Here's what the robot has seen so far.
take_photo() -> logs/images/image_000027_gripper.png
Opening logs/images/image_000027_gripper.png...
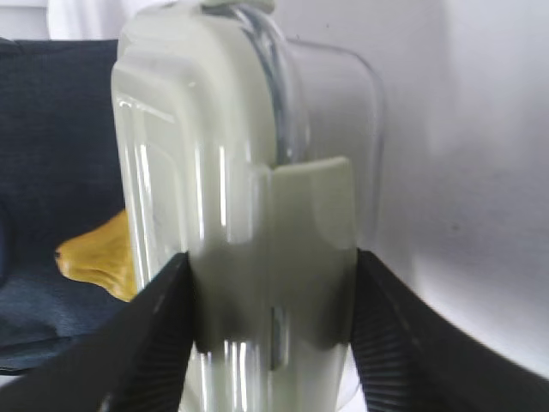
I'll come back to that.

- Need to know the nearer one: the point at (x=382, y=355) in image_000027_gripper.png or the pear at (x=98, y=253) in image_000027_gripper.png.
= point at (x=382, y=355) in image_000027_gripper.png
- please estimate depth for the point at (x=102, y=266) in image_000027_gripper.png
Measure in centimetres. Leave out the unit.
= 26.8
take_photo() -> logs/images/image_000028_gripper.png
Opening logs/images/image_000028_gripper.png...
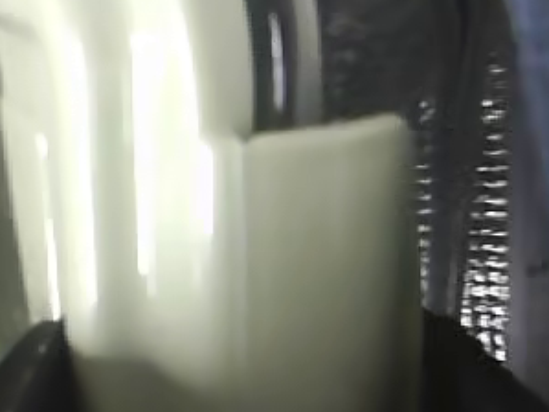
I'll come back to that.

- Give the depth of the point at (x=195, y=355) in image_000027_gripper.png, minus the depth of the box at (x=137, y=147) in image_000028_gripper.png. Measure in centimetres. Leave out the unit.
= 2.3
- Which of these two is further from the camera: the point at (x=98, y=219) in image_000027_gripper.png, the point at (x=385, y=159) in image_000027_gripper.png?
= point at (x=98, y=219) in image_000027_gripper.png
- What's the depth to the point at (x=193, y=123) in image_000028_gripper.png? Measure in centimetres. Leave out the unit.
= 7.9
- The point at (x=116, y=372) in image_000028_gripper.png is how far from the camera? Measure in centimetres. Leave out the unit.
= 9.0
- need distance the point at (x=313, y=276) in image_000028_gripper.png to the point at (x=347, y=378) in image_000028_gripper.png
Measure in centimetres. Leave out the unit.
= 1.1
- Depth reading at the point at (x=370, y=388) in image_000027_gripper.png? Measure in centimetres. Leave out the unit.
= 9.6
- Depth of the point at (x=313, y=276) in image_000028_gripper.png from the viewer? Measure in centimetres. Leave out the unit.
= 8.1
